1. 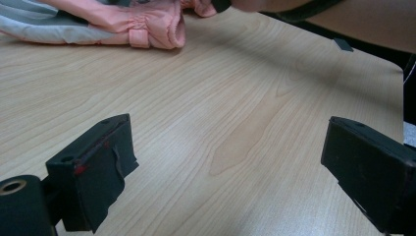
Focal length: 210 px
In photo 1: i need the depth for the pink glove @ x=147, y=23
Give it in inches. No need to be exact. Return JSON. {"answer_in": 10}
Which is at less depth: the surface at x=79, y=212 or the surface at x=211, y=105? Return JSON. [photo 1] {"answer": "surface at x=79, y=212"}
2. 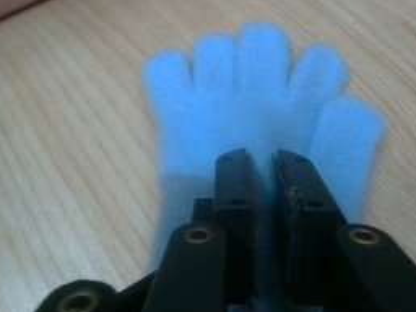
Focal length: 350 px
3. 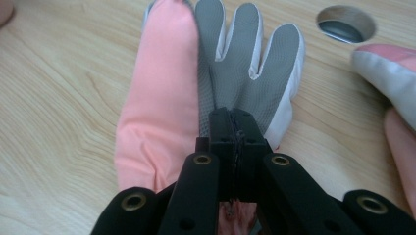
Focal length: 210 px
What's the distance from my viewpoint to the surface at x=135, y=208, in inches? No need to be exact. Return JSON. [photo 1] {"answer_in": 5}
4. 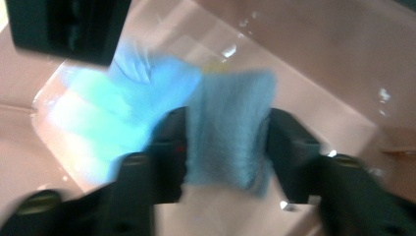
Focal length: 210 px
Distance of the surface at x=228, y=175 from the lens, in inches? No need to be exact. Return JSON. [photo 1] {"answer_in": 6}
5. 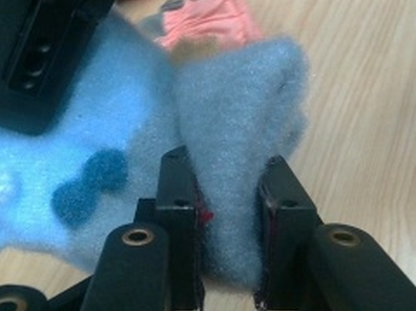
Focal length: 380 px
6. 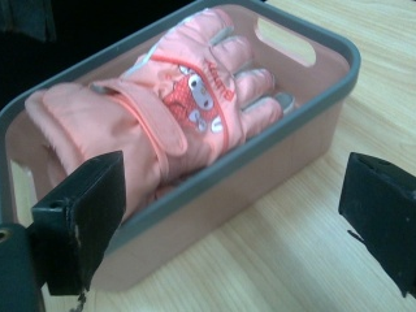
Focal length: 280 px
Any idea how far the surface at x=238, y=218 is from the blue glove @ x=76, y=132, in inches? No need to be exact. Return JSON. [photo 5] {"answer_in": 3}
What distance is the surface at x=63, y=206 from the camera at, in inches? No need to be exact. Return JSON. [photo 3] {"answer_in": 5}
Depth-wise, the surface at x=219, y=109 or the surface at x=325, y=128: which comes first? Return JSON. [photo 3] {"answer": "surface at x=219, y=109"}
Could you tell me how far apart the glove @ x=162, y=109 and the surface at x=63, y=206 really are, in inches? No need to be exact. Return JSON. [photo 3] {"answer_in": 3}
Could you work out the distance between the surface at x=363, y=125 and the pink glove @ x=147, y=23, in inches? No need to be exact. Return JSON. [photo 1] {"answer_in": 9}
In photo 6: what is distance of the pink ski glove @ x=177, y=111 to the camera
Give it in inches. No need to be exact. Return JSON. {"answer_in": 7}
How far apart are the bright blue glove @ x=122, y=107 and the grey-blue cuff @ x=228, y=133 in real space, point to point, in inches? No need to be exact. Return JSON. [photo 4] {"answer_in": 4}
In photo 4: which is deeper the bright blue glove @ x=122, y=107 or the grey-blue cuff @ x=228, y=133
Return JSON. {"answer": "bright blue glove"}
